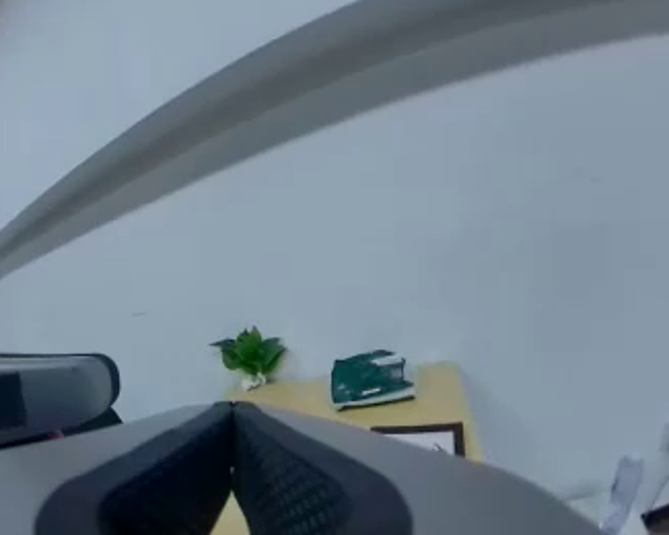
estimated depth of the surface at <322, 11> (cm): 48.8
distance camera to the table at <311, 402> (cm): 68.9
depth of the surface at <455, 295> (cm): 70.2
